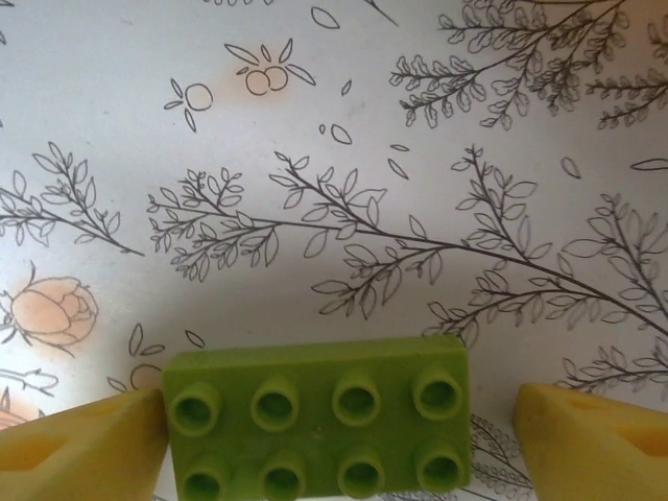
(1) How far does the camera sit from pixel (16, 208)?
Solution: 0.088 m
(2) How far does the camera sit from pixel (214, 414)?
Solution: 0.079 m
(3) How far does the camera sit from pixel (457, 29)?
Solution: 0.084 m
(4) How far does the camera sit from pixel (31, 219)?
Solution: 0.088 m
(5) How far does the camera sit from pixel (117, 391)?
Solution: 0.093 m
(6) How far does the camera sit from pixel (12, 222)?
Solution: 0.088 m
